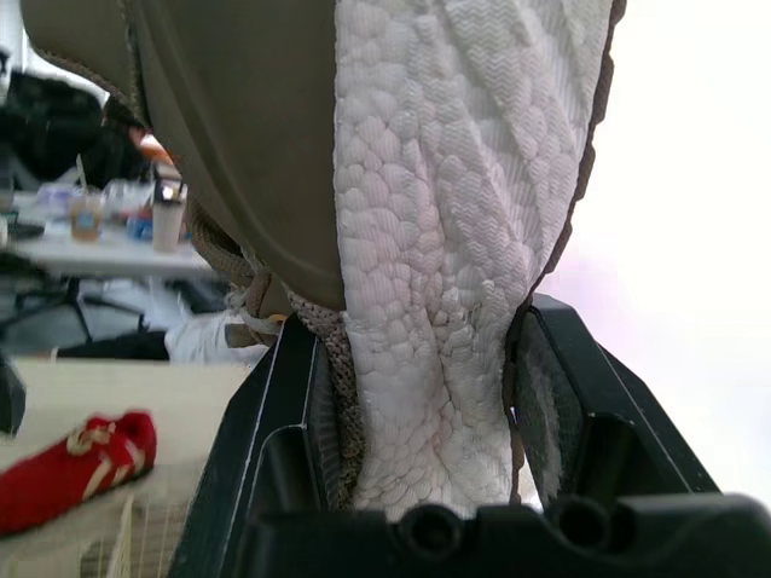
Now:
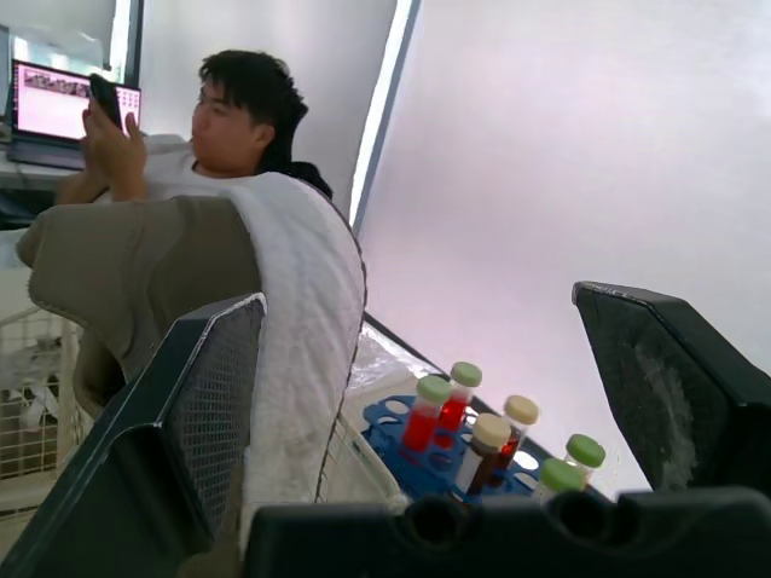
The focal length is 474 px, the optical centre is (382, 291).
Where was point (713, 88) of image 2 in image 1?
out of view
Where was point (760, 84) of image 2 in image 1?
out of view
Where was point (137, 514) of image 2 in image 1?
on the gripper
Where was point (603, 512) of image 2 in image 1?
on the gripper
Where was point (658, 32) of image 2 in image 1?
out of view
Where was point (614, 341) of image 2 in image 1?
on the gripper
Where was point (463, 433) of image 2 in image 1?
out of view
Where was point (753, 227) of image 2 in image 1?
out of view
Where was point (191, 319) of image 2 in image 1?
on the gripper
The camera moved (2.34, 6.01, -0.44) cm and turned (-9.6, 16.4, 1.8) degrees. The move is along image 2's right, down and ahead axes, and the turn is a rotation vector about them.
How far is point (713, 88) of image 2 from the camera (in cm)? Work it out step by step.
Match in image 1: out of view, so can't triangulate
Depth by eye ~ 63.3 cm
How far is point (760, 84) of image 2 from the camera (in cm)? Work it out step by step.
Match in image 1: out of view, so can't triangulate
Depth by eye ~ 59.6 cm
